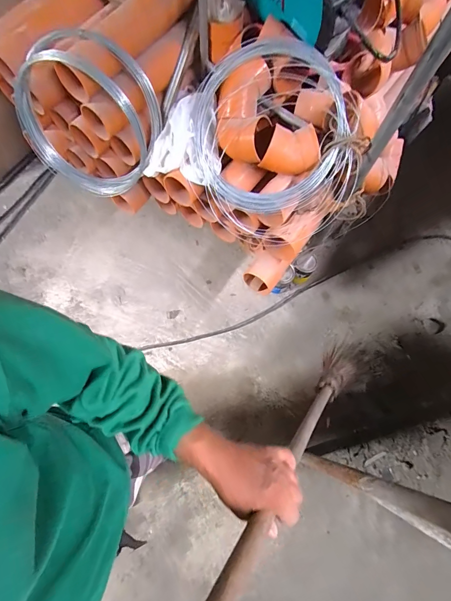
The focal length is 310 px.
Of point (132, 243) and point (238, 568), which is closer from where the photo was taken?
point (238, 568)

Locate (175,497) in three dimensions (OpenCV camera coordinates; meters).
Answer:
(-0.185, 0.735, 1.124)

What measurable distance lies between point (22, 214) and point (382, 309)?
1696 mm

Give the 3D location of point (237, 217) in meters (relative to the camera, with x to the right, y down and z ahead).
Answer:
(0.038, -0.274, 1.068)

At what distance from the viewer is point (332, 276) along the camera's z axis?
1.479m

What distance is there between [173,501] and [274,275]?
91.0 centimetres

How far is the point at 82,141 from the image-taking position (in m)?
1.065

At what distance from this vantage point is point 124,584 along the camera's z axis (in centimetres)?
102.1

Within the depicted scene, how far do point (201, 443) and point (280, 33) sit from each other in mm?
1064

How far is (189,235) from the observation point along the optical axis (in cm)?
151.6

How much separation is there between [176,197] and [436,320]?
1239 mm

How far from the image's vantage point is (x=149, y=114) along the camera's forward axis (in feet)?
3.392

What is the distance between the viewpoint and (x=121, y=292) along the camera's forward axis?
54.31 inches

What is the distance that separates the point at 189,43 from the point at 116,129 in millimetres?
341

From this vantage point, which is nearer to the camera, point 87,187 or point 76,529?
point 76,529

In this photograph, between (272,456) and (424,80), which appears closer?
(272,456)

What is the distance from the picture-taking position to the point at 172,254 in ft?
4.810

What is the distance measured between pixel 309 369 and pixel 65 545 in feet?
3.749

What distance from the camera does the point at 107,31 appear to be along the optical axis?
0.918 meters

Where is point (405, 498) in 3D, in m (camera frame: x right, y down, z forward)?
(0.327, 0.363, 0.560)

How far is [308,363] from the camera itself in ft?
4.256

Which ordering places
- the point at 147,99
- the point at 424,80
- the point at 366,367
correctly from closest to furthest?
the point at 424,80 < the point at 147,99 < the point at 366,367

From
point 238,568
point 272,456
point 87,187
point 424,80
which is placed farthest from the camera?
point 87,187
